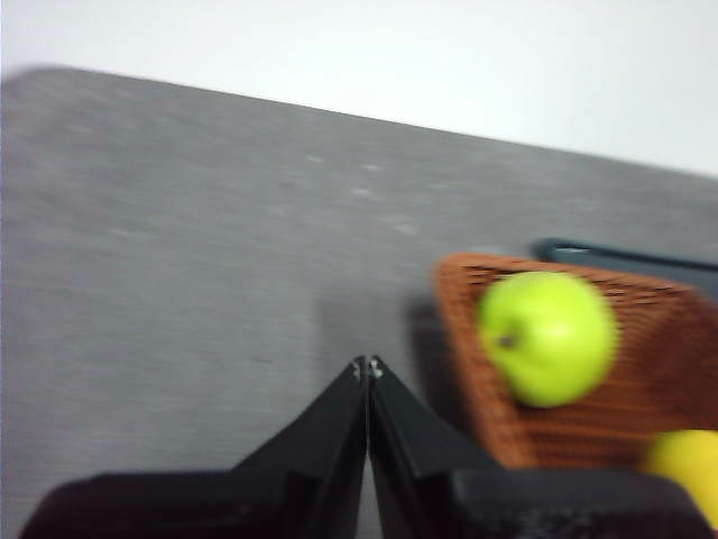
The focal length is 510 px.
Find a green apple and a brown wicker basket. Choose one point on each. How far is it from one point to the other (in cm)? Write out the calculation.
Green apple: pixel (546, 325), depth ≈ 25.0 cm
Brown wicker basket: pixel (659, 387), depth ≈ 33.7 cm
Difference across the image ≈ 11.6 cm
Depth difference = 33.7 - 25.0 = 8.7 cm
Straight-line distance = √(difference across the image² + depth difference²) = √(11.6² + 8.7²) = 14.5 cm
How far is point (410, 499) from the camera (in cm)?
7.7
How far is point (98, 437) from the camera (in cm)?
23.6
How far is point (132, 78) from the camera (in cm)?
67.6
